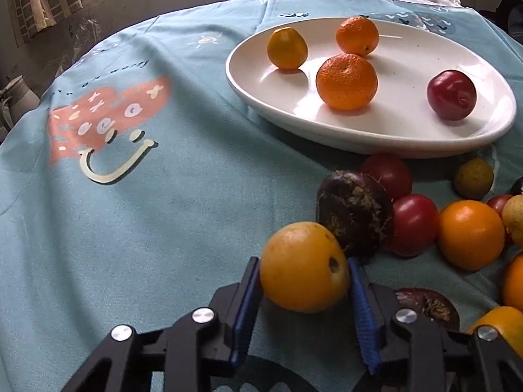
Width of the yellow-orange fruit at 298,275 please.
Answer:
3.5 centimeters
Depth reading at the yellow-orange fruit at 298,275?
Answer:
9.8 centimeters
